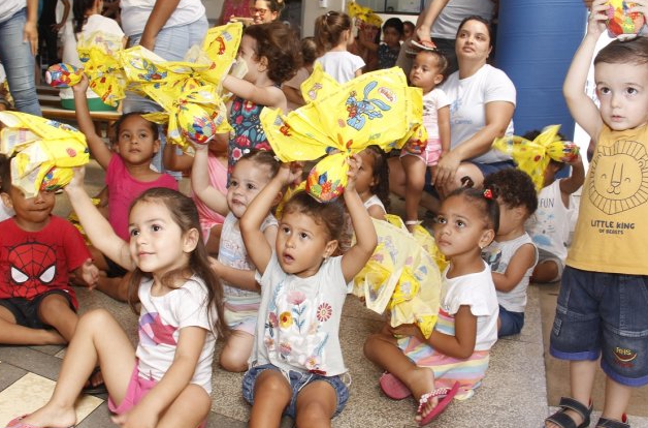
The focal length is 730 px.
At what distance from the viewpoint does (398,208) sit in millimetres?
4646

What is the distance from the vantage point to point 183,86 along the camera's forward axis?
2.66 metres

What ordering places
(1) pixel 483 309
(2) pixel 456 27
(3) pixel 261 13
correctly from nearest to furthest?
(1) pixel 483 309 → (2) pixel 456 27 → (3) pixel 261 13

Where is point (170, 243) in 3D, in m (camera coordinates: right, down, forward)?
(-0.43, 0.08, 2.04)

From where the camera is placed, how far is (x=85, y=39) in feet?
10.3

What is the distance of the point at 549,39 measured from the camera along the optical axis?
4067 millimetres

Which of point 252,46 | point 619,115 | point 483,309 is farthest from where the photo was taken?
point 252,46

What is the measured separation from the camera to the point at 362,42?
852 centimetres

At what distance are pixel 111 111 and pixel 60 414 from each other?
4.22 metres

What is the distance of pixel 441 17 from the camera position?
4.08m

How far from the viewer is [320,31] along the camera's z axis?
5650mm

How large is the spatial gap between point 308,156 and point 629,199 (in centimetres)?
91

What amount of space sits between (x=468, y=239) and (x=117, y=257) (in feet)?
3.74

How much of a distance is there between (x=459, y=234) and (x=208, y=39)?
1.22 m

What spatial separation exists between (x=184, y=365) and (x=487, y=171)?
213cm

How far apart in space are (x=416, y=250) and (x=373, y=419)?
58cm

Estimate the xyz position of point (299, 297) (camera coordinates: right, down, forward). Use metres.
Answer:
(-0.07, 0.25, 2.16)

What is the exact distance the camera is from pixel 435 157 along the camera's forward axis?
365 centimetres

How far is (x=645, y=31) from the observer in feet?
8.07

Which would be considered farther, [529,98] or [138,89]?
[529,98]

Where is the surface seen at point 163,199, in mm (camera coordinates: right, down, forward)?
(-458, -43, 2075)

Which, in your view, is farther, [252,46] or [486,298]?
[252,46]
